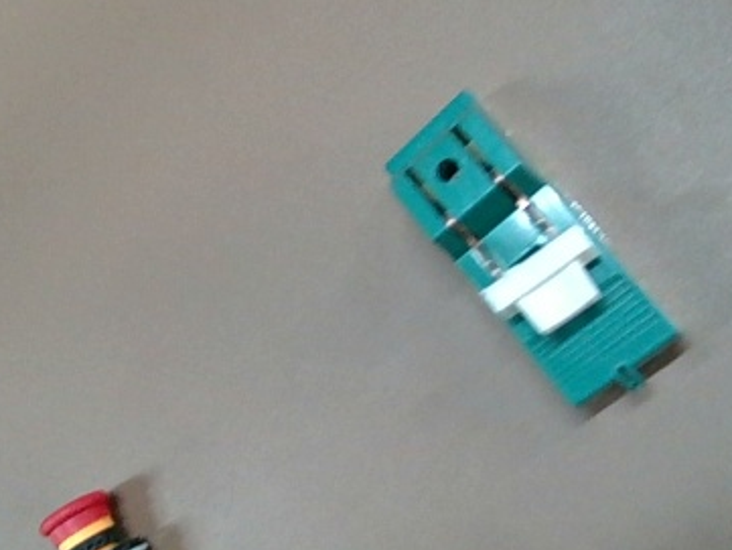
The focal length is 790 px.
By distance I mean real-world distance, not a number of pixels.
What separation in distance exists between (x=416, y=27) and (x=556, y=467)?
191 millimetres

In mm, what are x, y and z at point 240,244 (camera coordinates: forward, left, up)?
(375, 61, 14)

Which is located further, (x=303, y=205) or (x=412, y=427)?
(x=303, y=205)

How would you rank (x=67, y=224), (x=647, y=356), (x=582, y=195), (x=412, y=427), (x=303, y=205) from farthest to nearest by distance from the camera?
(x=67, y=224) > (x=303, y=205) > (x=412, y=427) > (x=582, y=195) > (x=647, y=356)

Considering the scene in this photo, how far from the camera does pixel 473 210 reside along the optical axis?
0.283 metres

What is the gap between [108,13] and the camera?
0.416m

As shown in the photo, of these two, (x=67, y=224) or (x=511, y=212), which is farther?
(x=67, y=224)

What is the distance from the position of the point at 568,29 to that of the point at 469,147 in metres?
0.073

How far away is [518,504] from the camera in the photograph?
315mm

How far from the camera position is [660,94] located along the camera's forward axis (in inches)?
12.00

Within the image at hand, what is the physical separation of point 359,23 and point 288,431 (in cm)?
18.6

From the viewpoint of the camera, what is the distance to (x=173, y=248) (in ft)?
1.281

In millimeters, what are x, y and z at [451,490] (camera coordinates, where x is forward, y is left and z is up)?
(326, -34, -89)

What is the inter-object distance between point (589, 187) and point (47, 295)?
288mm

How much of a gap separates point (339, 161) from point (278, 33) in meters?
0.071

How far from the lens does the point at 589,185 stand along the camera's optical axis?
31.3cm

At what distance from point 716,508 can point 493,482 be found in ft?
0.259

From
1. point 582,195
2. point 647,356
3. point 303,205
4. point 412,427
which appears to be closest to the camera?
point 647,356

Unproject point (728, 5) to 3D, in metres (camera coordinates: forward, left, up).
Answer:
(0.298, -0.127, 0.095)

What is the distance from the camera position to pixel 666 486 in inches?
11.60

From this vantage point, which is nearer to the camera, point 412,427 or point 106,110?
point 412,427

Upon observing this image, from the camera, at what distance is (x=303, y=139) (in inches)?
14.33

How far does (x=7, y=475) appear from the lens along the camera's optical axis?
42.9cm
